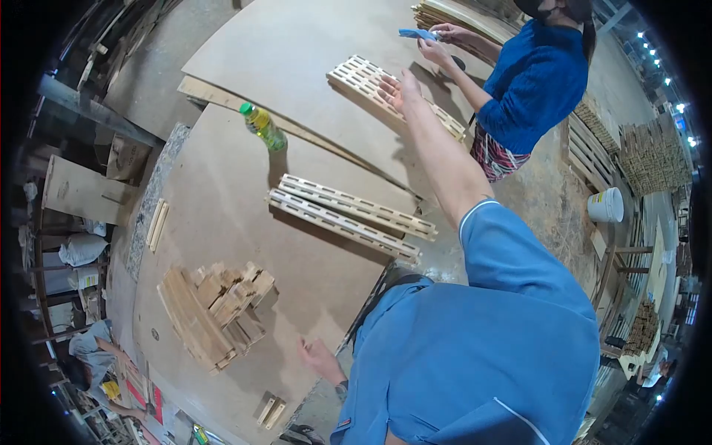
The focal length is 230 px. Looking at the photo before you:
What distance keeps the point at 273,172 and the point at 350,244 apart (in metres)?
0.313

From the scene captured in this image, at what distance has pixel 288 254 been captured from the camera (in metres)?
0.601

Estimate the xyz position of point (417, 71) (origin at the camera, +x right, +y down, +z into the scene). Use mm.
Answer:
(195, -530, 647)

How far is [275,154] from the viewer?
2.034 feet

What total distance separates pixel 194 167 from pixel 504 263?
891 mm

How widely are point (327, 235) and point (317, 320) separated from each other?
0.783ft

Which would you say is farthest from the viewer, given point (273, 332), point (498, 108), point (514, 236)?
point (273, 332)

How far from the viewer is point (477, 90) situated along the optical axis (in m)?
0.468

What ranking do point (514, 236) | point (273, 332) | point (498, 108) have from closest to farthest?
point (514, 236)
point (498, 108)
point (273, 332)

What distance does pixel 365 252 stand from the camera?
0.610 m

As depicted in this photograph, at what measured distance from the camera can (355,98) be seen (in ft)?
2.058

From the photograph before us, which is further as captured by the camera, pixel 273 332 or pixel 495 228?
pixel 273 332

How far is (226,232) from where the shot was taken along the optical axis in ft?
2.038

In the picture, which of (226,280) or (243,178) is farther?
(243,178)

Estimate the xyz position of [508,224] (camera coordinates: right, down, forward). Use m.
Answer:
(0.170, 0.001, 0.224)

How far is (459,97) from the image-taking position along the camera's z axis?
62.9 centimetres

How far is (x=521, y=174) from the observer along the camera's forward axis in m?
1.512

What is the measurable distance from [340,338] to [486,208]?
0.528 metres

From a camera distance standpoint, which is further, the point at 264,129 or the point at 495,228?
the point at 264,129

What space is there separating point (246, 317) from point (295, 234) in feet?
0.874

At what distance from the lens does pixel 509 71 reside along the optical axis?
351 millimetres

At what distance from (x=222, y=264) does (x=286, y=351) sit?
1.049 feet

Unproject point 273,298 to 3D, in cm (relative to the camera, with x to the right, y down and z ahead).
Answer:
(-25.5, 21.6, 59.9)
